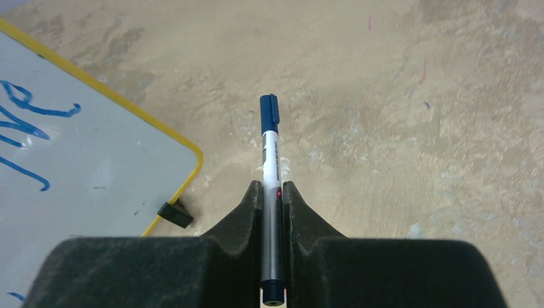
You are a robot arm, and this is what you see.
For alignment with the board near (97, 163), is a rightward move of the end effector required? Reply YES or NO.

NO

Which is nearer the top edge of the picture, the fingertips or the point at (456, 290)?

The fingertips are nearer the top of the picture than the point at (456, 290).

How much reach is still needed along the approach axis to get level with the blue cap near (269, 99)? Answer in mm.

Still 78 mm.

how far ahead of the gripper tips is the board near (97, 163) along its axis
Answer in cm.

About 5.3 cm.

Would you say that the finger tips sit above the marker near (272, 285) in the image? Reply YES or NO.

YES.

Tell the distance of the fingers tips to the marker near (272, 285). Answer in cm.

5.9 cm.

